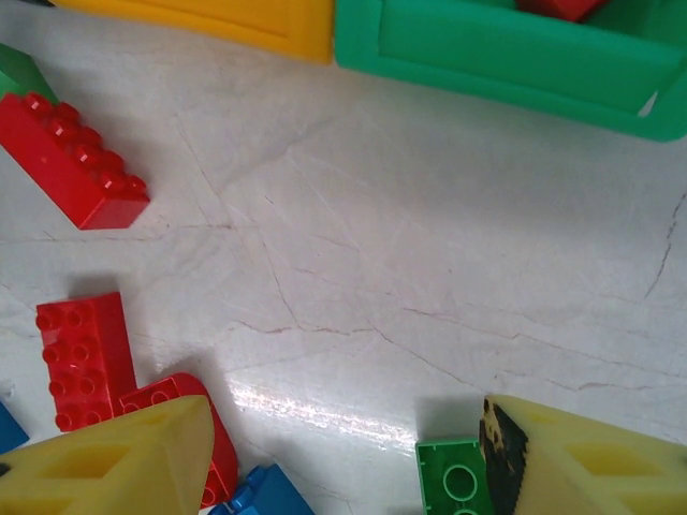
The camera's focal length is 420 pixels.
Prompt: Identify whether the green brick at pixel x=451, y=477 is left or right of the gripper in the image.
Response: right

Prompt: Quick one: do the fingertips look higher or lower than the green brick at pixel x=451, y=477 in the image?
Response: higher

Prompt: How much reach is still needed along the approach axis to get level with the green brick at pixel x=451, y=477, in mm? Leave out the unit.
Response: 46

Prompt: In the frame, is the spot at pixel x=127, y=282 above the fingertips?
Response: yes

